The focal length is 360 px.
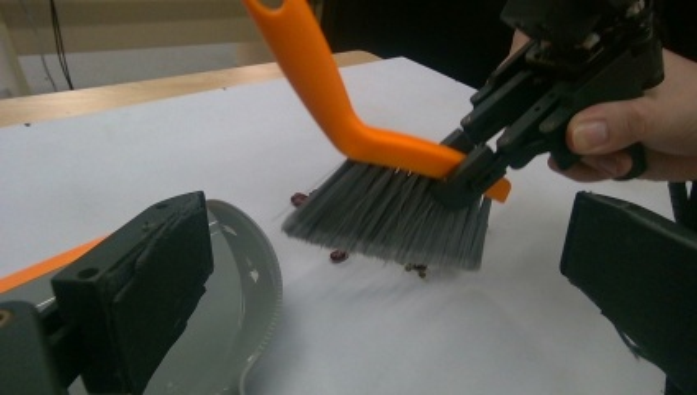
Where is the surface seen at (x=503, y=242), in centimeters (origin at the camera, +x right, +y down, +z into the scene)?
(13.5, 3.9, 30.9)

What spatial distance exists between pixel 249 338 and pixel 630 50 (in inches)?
9.35

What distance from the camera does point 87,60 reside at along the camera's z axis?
128.4cm

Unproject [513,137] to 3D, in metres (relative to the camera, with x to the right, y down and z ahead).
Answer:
(0.086, -0.031, 0.186)

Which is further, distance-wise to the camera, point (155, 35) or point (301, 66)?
point (155, 35)

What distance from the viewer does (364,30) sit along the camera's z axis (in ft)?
4.275

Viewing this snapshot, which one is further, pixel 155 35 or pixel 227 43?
pixel 227 43

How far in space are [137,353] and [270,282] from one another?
0.140 metres

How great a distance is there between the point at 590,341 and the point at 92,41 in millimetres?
1622

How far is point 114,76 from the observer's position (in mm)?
1369

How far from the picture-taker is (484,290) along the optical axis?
0.262 meters

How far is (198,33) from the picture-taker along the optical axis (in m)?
1.482

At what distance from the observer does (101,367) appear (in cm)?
6.1

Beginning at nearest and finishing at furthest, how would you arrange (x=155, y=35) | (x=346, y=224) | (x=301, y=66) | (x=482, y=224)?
(x=301, y=66)
(x=346, y=224)
(x=482, y=224)
(x=155, y=35)

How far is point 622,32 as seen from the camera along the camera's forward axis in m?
0.173

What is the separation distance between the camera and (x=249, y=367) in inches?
6.86

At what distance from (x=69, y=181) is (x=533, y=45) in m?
0.341

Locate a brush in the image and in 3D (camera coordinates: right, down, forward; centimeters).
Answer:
(387, 148), at (2.0, -2.5, 18.6)
